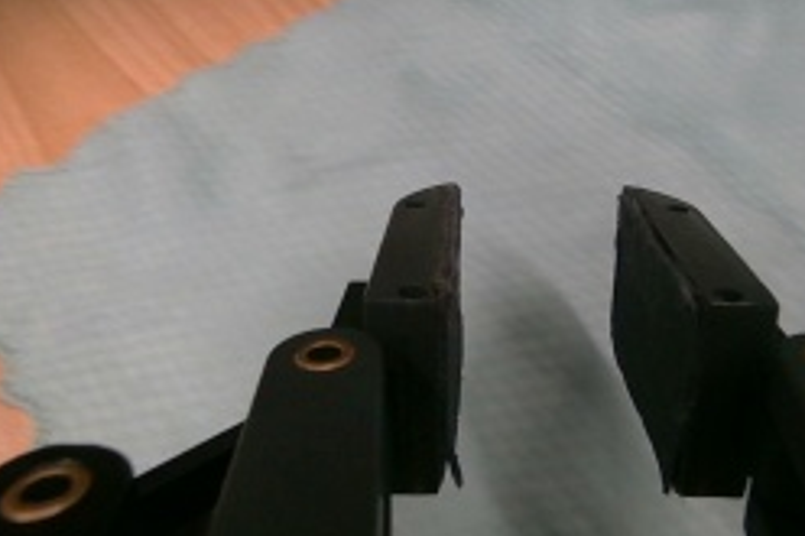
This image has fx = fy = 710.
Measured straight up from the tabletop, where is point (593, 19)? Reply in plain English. Point (593, 19) is 0.0 cm above the tabletop.
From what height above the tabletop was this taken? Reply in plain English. The lens's height over the tabletop is 11.3 cm.
